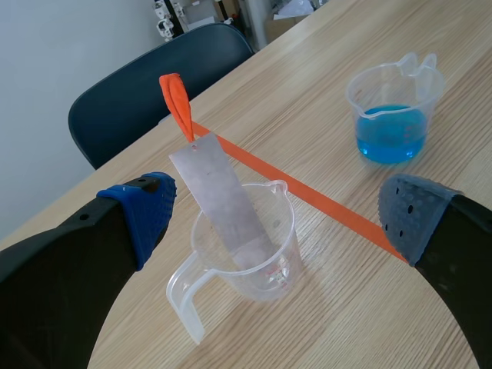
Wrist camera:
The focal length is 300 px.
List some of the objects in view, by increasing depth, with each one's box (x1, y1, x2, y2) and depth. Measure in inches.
1. clear plastic measuring cup: [167, 181, 302, 344], 9.2 in
2. orange tape strip: [193, 121, 407, 262], 12.5 in
3. clear plastic measuring cup: [346, 53, 444, 164], 14.8 in
4. dark blue chair: [68, 23, 254, 169], 25.2 in
5. cardboard box: [264, 14, 308, 43], 86.9 in

